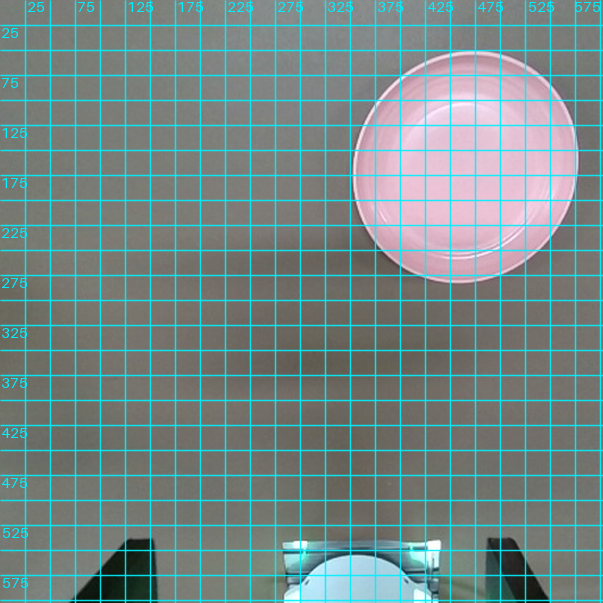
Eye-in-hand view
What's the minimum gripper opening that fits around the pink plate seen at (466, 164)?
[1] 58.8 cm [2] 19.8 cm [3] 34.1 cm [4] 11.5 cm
[2]
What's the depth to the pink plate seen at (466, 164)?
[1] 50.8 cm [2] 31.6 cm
[1]
